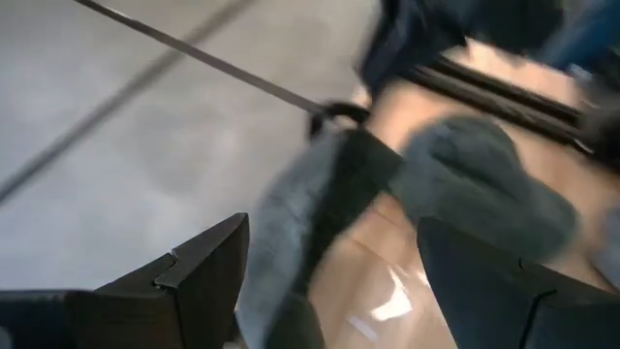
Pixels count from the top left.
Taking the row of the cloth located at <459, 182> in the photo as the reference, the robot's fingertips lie below it.
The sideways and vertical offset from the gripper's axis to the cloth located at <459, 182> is 16.4 centimeters to the right and 7.7 centimeters down.
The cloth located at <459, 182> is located 30.8 centimeters from the end effector's fingertips.
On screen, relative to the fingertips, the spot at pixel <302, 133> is higher.
